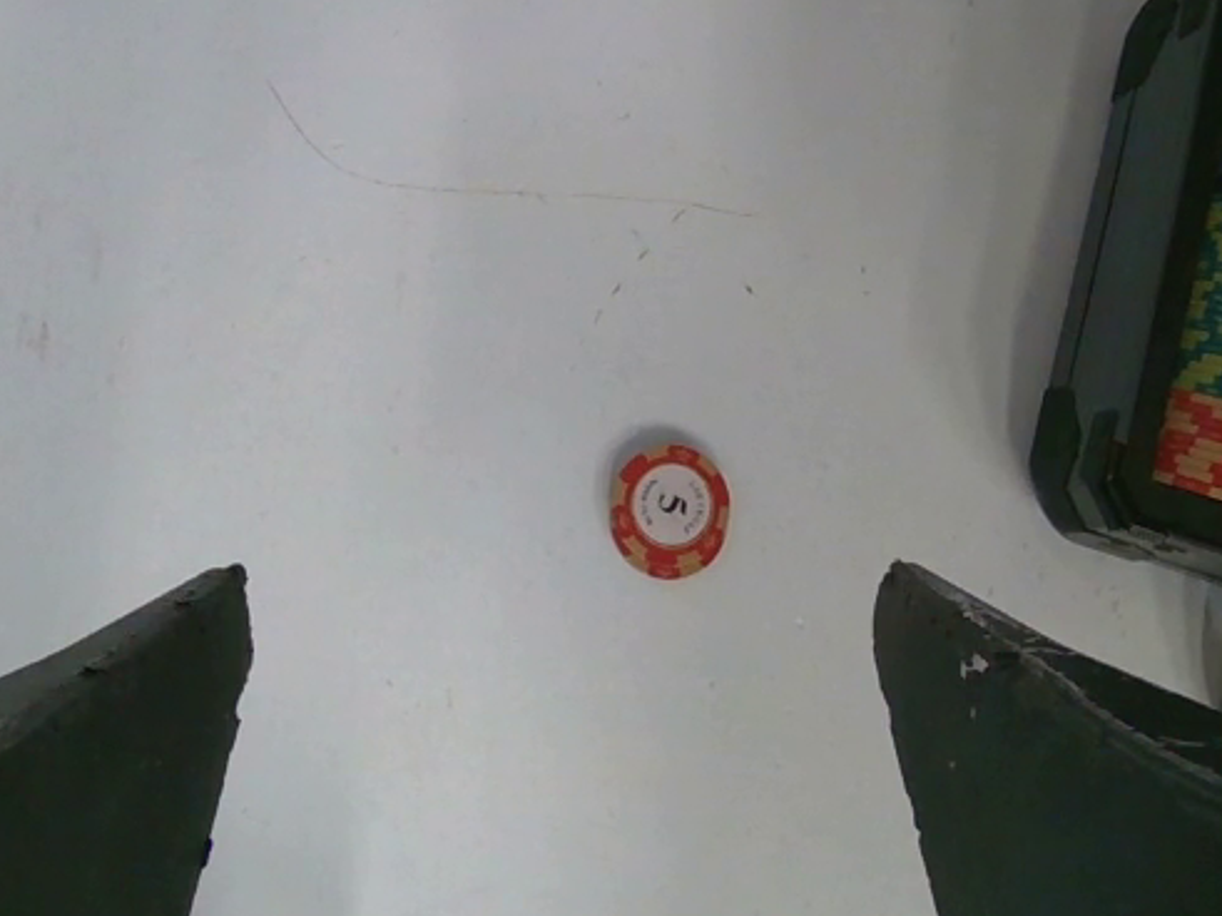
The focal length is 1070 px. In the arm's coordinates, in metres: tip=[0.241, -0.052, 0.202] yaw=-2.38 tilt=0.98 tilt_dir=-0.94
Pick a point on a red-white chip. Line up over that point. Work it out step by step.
Red-white chip: at (668, 511)
Where the gripper would land: (443, 574)
Gap right in the image ≈ 0.073 m
Gap up in the image ≈ 0.020 m
Image right, in the arm's axes = (cos(yaw), sin(yaw)) = (cos(-2.38), sin(-2.38)) = (-0.724, -0.690)
Image up, in the arm's axes = (-sin(yaw), cos(yaw)) = (0.690, -0.724)
Move = gap right · image right + gap up · image up = 0.073 · (-0.724, -0.690) + 0.020 · (0.690, -0.724) = (-0.039, -0.065) m
New position = tip + move = (0.241, -0.052) + (-0.039, -0.065) = (0.202, -0.117) m
Distance to move = √((-0.039)² + (-0.065)²) = 0.076 m
Lined up already (within 0.02 m)? 0.076 ≥ 0.02, so no
